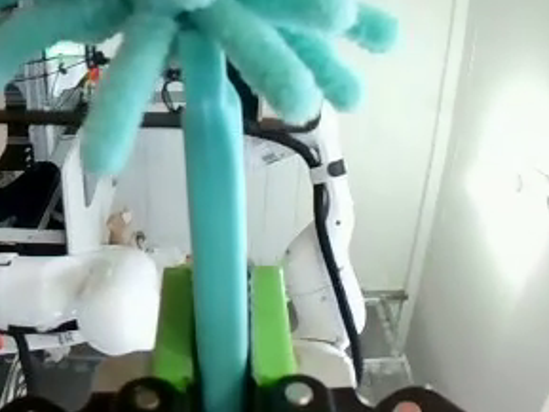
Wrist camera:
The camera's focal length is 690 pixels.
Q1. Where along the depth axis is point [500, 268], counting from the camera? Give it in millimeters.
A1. Roughly 3319 millimeters.

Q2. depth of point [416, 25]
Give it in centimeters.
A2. Roughly 375.6 centimeters.

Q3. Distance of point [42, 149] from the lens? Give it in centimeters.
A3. Roughly 210.6 centimeters.

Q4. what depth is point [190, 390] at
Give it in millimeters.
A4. Roughly 125 millimeters.

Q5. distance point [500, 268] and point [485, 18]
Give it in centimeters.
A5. Roughly 127.7 centimeters.

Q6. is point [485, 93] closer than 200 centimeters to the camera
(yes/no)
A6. No.

